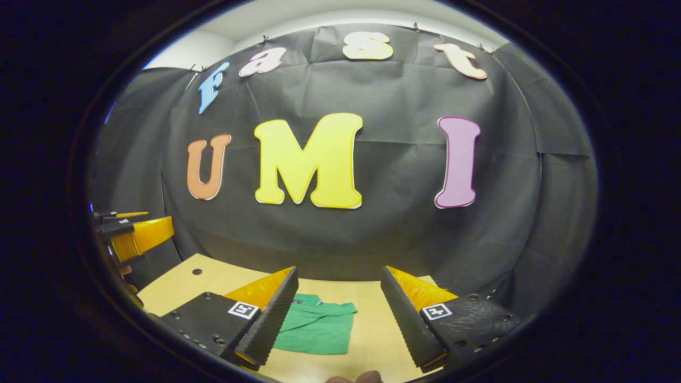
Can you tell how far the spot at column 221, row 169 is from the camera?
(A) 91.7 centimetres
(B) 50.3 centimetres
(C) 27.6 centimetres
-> (B)
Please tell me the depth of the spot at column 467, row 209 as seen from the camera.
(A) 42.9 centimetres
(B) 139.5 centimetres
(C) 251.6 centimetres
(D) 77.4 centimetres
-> (A)
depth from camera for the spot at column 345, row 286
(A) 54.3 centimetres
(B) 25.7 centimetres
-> (A)
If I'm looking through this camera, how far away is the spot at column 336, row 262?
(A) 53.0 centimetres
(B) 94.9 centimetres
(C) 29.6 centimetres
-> (A)
